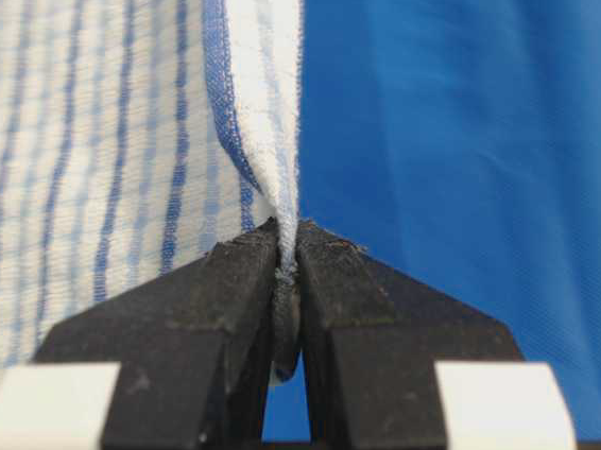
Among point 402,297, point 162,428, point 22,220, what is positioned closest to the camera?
point 162,428

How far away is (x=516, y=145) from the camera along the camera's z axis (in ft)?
0.782

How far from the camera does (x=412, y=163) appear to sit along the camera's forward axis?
0.239m

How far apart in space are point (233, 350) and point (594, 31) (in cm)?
21.5

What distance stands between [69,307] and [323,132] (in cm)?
10.7

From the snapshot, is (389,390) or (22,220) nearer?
(389,390)

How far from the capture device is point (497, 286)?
0.225 m

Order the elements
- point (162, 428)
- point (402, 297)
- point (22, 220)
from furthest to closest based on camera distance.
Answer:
1. point (22, 220)
2. point (402, 297)
3. point (162, 428)

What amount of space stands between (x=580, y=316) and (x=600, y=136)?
64mm

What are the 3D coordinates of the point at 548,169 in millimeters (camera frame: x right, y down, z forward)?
(86, -19, 235)

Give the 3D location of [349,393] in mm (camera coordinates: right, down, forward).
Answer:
(5, 18, 74)

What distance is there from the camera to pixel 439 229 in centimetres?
23.2

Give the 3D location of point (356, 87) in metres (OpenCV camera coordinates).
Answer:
(0.020, -0.051, 0.248)

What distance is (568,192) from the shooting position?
9.16 inches

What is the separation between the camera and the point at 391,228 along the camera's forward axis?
0.764 feet

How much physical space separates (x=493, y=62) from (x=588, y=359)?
108 millimetres

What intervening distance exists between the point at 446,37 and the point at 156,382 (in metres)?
0.208

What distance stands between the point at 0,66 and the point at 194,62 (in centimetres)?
7.8

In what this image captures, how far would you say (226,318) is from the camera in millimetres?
88

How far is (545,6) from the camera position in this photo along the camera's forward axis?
0.249 metres

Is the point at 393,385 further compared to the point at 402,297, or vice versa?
the point at 402,297

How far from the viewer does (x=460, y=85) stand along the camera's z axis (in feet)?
0.805

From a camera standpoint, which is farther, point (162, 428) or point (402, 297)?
point (402, 297)
